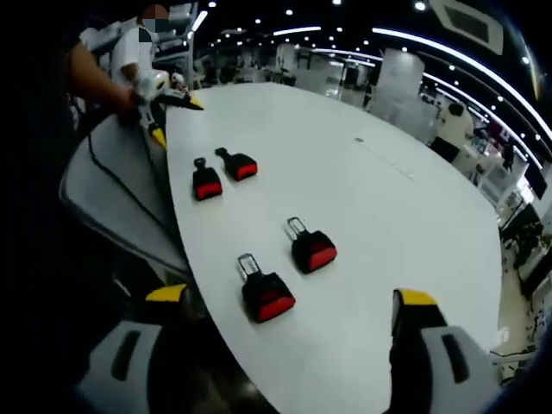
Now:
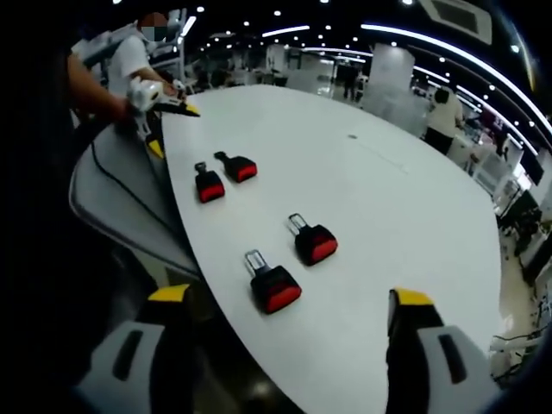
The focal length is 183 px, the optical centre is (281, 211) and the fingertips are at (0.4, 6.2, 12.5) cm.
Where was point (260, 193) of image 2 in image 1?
[259, 193]
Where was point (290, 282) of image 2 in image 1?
[283, 291]
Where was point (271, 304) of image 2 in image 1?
[262, 313]
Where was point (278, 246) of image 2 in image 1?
[273, 250]
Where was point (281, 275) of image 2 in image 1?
[275, 283]
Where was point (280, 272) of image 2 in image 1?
[274, 280]
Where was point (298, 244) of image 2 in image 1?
[295, 250]
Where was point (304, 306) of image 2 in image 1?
[298, 316]
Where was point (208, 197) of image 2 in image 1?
[204, 195]
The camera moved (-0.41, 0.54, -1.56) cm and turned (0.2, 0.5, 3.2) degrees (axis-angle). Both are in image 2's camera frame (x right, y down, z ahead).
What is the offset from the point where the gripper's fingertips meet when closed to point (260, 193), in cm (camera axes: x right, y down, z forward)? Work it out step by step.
In image 1: (259, 193)
Lens distortion: small
Without the rotation = (259, 193) rotated by (-0.2, -0.5, -3.2) degrees = (256, 195)
Shift in x = 256 - 260 = -4 px, too small to triangulate
Depth: about 35.2 cm
Right of the camera: about -4.2 cm
Down from the camera: about -3.5 cm
Offset = (right, down, depth) - fingertips = (-4.2, -3.5, 35.2) - (0.4, 6.2, 12.5) = (-4.6, -9.7, 22.7) cm
Between the fingers? no
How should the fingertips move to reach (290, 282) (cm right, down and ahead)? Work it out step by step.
In image 1: (283, 291)
Lens distortion: too large to triangulate
Depth: about 20.2 cm
Right of the camera: about 1.0 cm
Down from the camera: about 8.3 cm
Offset = (right, down, depth) - fingertips = (1.0, 8.3, 20.2) - (0.4, 6.2, 12.5) = (0.6, 2.1, 7.7) cm
Between the fingers? no
